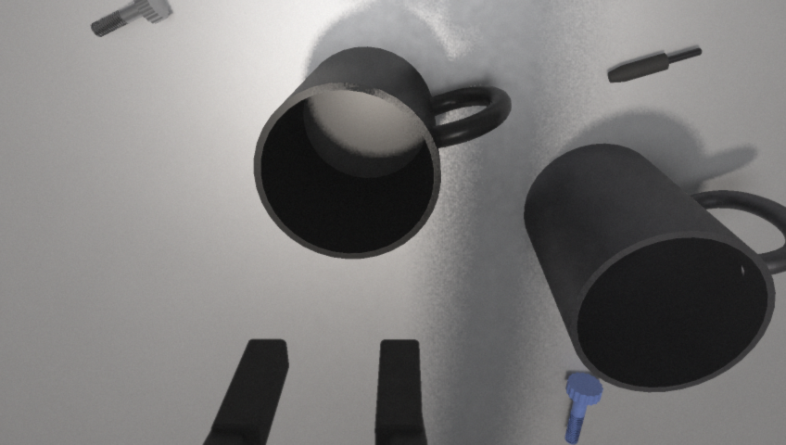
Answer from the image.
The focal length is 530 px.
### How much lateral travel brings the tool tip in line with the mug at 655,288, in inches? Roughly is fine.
Right: 6 inches

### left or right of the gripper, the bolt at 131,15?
Left

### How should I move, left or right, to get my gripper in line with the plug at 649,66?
Right

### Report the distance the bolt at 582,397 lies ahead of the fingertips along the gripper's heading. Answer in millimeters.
194 millimeters

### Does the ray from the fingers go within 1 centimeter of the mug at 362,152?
No

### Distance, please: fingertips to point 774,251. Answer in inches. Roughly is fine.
9 inches

